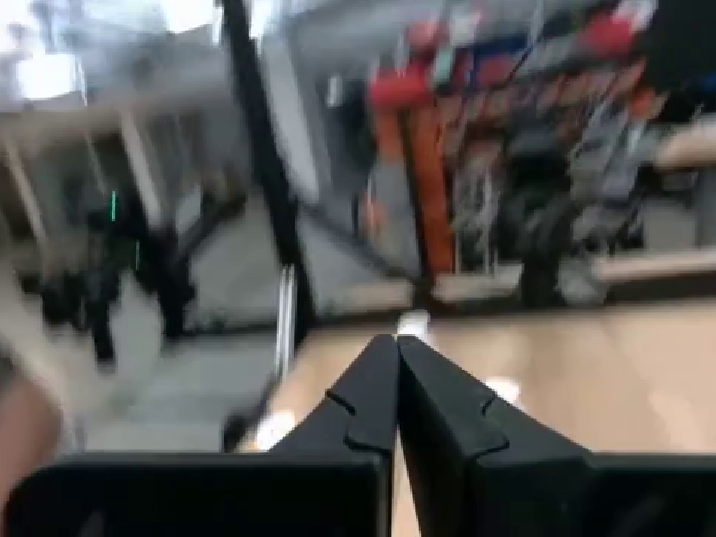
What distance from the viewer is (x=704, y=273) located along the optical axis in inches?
26.08

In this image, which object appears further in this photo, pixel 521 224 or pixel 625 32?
pixel 625 32

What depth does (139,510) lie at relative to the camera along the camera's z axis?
3.5cm

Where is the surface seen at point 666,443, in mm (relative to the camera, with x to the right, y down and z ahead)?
(261, 149, 412)

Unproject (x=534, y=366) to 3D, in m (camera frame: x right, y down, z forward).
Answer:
(0.203, 0.113, 0.560)

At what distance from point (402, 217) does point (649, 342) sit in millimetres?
2007

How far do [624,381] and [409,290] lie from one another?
361mm

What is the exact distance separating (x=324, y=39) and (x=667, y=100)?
243.8cm

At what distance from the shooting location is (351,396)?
7.3cm

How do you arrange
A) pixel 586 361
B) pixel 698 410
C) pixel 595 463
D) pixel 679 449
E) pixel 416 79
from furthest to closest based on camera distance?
pixel 416 79 > pixel 586 361 > pixel 698 410 > pixel 679 449 > pixel 595 463

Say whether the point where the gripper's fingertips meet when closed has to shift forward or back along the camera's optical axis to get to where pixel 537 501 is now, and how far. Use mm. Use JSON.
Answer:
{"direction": "back", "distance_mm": 67}

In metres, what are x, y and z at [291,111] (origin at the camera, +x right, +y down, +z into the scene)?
(-0.532, -1.252, 3.821)

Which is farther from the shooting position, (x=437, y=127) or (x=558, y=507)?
(x=437, y=127)

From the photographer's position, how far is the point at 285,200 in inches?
27.51

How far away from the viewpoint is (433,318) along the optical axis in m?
0.73

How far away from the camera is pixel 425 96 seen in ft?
7.16

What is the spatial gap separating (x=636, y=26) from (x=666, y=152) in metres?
0.50

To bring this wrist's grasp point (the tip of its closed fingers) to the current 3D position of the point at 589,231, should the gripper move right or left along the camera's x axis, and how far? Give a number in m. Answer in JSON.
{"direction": "right", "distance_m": 0.236}

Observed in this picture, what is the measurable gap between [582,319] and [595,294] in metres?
0.05

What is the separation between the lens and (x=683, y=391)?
47.0cm

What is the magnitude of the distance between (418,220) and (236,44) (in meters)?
1.87

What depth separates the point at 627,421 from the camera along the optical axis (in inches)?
17.63

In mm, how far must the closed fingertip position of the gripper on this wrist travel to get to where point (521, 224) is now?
443

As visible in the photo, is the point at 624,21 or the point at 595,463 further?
the point at 624,21

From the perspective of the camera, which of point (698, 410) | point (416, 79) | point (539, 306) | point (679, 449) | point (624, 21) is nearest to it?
point (679, 449)

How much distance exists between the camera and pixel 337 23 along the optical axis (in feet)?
11.86

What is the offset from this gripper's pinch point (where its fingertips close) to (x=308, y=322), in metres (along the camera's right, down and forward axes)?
(-0.087, 0.067, 0.652)
